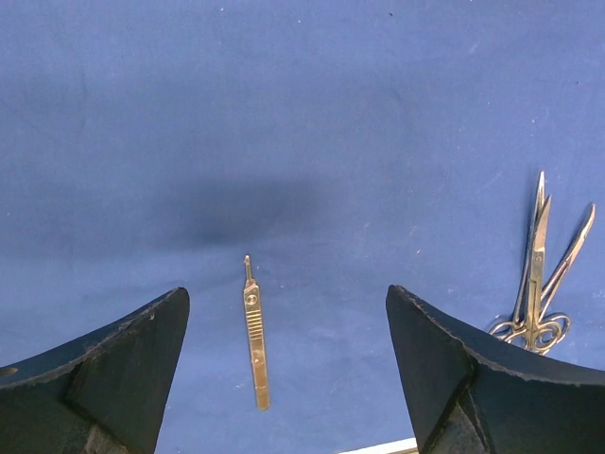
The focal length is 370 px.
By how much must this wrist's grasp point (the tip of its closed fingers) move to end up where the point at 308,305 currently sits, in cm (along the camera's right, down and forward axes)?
(0.8, 2.3, 8.2)

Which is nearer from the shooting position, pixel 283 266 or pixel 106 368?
pixel 106 368

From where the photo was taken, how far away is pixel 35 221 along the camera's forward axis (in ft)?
0.58

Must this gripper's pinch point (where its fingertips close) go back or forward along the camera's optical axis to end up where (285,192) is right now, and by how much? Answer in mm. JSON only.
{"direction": "forward", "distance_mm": 51}

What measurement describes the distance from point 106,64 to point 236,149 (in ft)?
0.22

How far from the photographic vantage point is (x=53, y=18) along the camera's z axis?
0.15m

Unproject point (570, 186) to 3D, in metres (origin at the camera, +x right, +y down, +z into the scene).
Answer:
(0.171, -0.028, 0.238)

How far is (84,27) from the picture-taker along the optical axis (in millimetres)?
154

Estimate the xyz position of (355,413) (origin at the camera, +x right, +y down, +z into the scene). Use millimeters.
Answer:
(36, 138, 276)

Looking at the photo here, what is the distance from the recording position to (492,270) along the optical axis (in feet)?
0.82

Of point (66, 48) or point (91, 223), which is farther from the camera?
point (91, 223)

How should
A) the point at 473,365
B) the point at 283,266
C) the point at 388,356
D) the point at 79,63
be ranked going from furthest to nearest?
the point at 388,356
the point at 283,266
the point at 79,63
the point at 473,365

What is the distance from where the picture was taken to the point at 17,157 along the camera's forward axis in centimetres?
16.7

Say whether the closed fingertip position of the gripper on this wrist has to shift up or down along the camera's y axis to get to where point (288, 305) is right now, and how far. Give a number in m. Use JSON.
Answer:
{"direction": "down", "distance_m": 0.022}

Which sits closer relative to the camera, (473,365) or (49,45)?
(473,365)

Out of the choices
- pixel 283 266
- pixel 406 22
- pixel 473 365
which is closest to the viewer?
pixel 473 365

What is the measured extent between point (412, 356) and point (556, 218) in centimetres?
19.4

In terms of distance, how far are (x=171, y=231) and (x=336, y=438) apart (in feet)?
0.67

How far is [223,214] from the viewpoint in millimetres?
197

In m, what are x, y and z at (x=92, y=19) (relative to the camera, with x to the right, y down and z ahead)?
(-0.091, -0.089, 0.154)

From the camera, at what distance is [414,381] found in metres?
0.11

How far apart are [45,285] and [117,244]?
44 mm

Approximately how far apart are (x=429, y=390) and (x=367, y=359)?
0.17 m

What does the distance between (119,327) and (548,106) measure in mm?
245

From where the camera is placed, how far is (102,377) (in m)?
0.08

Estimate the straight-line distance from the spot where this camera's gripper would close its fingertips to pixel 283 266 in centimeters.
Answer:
6.8

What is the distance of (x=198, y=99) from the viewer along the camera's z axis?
6.84 inches
